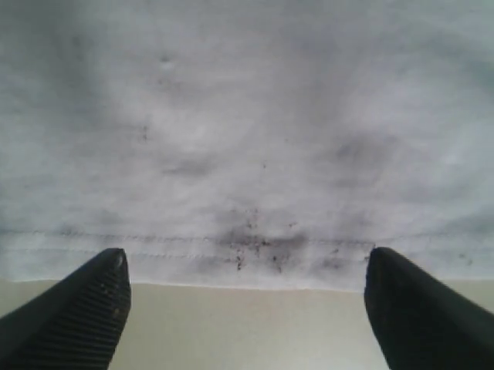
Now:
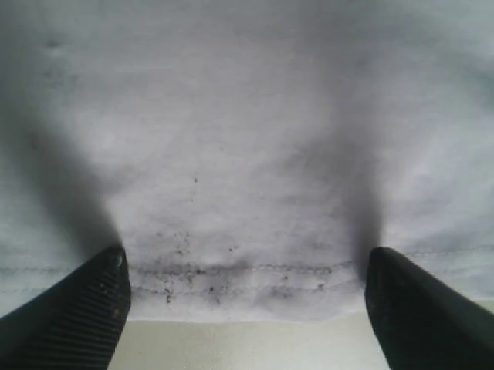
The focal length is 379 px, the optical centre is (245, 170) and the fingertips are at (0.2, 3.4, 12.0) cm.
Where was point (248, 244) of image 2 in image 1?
[305, 221]
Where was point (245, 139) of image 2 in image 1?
[305, 128]
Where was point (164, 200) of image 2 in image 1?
[239, 182]
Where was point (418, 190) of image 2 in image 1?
[448, 177]
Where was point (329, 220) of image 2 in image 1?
[374, 201]
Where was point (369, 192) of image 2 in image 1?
[407, 178]
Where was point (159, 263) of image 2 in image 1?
[233, 234]
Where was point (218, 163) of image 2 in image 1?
[283, 152]
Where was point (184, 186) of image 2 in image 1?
[255, 171]
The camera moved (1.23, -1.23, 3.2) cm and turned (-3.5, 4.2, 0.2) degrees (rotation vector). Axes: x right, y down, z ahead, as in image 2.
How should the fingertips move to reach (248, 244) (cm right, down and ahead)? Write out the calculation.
Match in image 1: (305, 221)
Lens distortion: small
Corrected for the turn = (305, 221) rotated by (3.5, -4.2, -0.2) degrees = (277, 197)
Disparity in y = 197 - 244 = -47 px
Pixels from centre = 197 - 170 = 27 px
Depth = (focal length × move down - pixels from centre × move ahead) / disparity = (379 × (-1.23) - 27 × 3.2) / (-47) = (-466.17 - 86.4) / (-47) = -552.57 / (-47) = 11.8 cm
Right of the camera = (x - centre x) × depth / focal length = (248 - 245) × 11.8 / 379 = 0.1 cm
Down from the camera = (y - centre y) × depth / focal length = (244 - 170) × 11.8 / 379 = 2.3 cm
From the fingertips = (right, down, depth) - fingertips = (0.1, 2.3, 11.8) - (0.2, 3.4, 12.0) = (-0.1, -1.1, -0.2) cm
Between the fingers? maybe
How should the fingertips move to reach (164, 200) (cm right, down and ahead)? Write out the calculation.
Match in image 1: (239, 182)
Lens distortion: small
Corrected for the turn = (239, 182) rotated by (3.5, -4.2, -0.2) degrees = (211, 159)
Disparity in x = 211 - 164 = 47 px
Pixels from centre = 211 - 245 = -34 px
Depth = (focal length × move right - pixels from centre × move ahead) / disparity = (379 × 1.23 - (-34) × 3.2) / 47 = (466.17 - (-108.8)) / 47 = 574.97 / 47 = 12.2 cm
Right of the camera = (x - centre x) × depth / focal length = (164 - 245) × 12.2 / 379 = -2.6 cm
Down from the camera = (y - centre y) × depth / focal length = (200 - 170) × 12.2 / 379 = 1.0 cm
From the fingertips = (right, down, depth) - fingertips = (-2.6, 1.0, 12.2) - (0.2, 3.4, 12.0) = (-2.8, -2.4, 0.2) cm
Between the fingers? no
